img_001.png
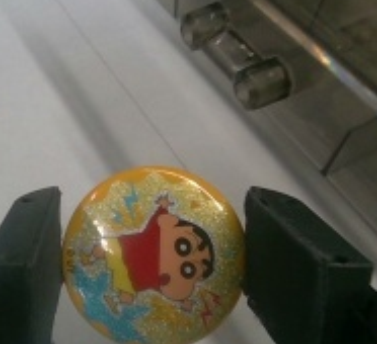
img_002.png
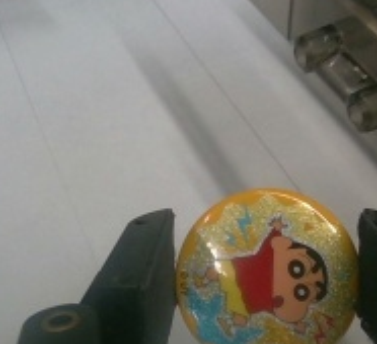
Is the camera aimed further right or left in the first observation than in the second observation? right
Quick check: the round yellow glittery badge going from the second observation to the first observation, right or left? left
